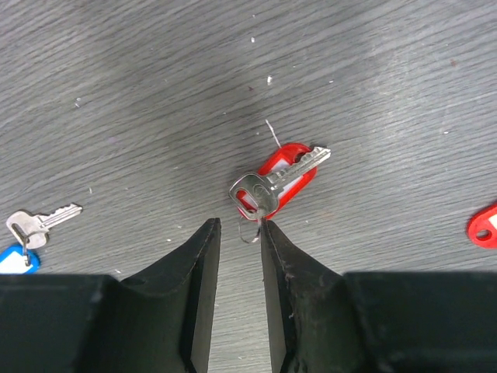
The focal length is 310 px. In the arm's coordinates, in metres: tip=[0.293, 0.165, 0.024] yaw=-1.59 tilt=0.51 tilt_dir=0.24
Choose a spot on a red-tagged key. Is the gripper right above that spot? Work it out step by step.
Red-tagged key: pixel (482, 227)
Where the gripper would land: (242, 218)
Error right in the image ≈ 0.117 m
Error up in the image ≈ 0.001 m
Image right, in the arm's axes = (cos(yaw), sin(yaw)) = (cos(-1.59), sin(-1.59)) = (-0.019, -1.000)
Image up, in the arm's axes = (-sin(yaw), cos(yaw)) = (1.000, -0.019)
Move = error right × image right + error up × image up = 0.117 × (-0.019, -1.000) + 0.001 × (1.000, -0.019) = (-0.001, -0.117) m
Goal = tip + move = (0.293, 0.165) + (-0.001, -0.117) = (0.292, 0.048) m
Distance to move = √((-0.001)² + (-0.117)²) = 0.117 m
Lined up (within 0.02 m)? 0.117 ≥ 0.02, so no
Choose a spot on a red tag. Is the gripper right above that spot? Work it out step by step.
Red tag: pixel (289, 155)
Where the gripper would land: (242, 218)
Error right in the image ≈ 0.022 m
Error up in the image ≈ 0.033 m
Image right, in the arm's axes = (cos(yaw), sin(yaw)) = (cos(-1.59), sin(-1.59)) = (-0.019, -1.000)
Image up, in the arm's axes = (-sin(yaw), cos(yaw)) = (1.000, -0.019)
Move = error right × image right + error up × image up = 0.022 × (-0.019, -1.000) + 0.033 × (1.000, -0.019) = (0.033, -0.023) m
Goal = tip + move = (0.293, 0.165) + (0.033, -0.023) = (0.326, 0.142) m
Distance to move = √(0.033² + (-0.023)²) = 0.040 m
Lined up (within 0.02 m)? 0.040 ≥ 0.02, so no
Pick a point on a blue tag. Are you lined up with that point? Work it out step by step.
Blue tag: pixel (12, 264)
Where the gripper would land: (242, 218)
Error right in the image ≈ -0.147 m
Error up in the image ≈ -0.043 m
Image right, in the arm's axes = (cos(yaw), sin(yaw)) = (cos(-1.59), sin(-1.59)) = (-0.019, -1.000)
Image up, in the arm's axes = (-sin(yaw), cos(yaw)) = (1.000, -0.019)
Move = error right × image right + error up × image up = -0.147 × (-0.019, -1.000) + (-0.043) × (1.000, -0.019) = (-0.040, 0.148) m
Goal = tip + move = (0.293, 0.165) + (-0.040, 0.148) = (0.253, 0.313) m
Distance to move = √((-0.040)² + 0.148²) = 0.153 m
Lined up (within 0.02 m)? 0.153 ≥ 0.02, so no
